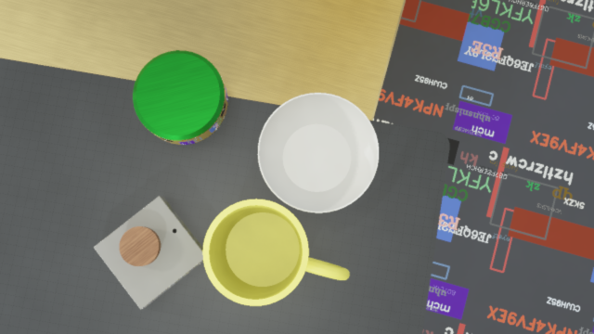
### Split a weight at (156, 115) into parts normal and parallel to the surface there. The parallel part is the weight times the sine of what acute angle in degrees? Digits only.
0

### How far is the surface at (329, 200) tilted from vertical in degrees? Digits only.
33

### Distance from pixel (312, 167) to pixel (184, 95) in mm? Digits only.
138

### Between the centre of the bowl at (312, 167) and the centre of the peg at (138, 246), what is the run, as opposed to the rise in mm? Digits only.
182

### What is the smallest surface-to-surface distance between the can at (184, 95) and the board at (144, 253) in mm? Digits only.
52

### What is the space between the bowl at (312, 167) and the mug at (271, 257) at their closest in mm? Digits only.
6

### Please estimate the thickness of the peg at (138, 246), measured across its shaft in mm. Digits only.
36

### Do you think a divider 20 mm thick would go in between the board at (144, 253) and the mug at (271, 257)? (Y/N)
N

